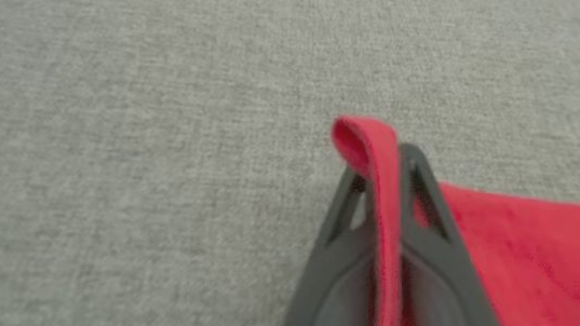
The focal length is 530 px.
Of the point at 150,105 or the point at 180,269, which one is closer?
the point at 180,269

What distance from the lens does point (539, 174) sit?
123mm

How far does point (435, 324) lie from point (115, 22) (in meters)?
0.12

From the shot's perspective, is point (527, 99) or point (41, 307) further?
point (527, 99)

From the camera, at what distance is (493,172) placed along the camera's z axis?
0.404 ft

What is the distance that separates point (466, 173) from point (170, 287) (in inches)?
2.71

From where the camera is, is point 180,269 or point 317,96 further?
point 317,96

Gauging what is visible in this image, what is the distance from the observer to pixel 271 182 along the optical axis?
11.8 centimetres

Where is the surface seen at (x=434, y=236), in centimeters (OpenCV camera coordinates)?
(2.2, 1.2, 8.0)

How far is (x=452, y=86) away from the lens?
0.474 feet

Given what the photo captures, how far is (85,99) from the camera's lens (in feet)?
0.43

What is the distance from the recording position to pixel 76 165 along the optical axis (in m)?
0.12

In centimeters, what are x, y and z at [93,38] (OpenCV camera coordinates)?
(-5.0, -3.3, 14.7)

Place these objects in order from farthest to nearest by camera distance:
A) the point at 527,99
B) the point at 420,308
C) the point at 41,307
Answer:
the point at 527,99 → the point at 41,307 → the point at 420,308

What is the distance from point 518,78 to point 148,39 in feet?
0.35

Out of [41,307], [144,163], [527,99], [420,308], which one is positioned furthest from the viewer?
[527,99]

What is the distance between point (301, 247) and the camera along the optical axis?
0.355 ft

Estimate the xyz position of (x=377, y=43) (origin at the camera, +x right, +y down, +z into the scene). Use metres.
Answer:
(0.026, -0.036, 0.156)

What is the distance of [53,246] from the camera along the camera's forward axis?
107mm

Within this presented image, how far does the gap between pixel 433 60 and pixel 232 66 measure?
0.191 feet

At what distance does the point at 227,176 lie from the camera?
11.9 cm
